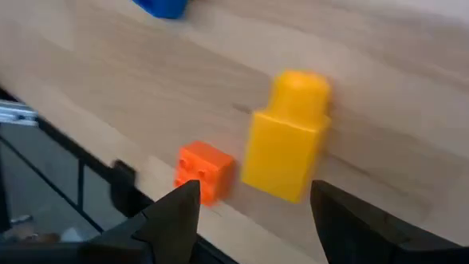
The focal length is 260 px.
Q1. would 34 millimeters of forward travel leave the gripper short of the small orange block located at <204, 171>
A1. Yep

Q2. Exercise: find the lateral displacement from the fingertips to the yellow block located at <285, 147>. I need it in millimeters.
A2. For the yellow block located at <285, 147>: 14 millimeters right.

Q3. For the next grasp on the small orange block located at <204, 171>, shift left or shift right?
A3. Going by the photo, left.

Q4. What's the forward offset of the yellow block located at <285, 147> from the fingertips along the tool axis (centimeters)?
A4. Looks like 1 centimeter.

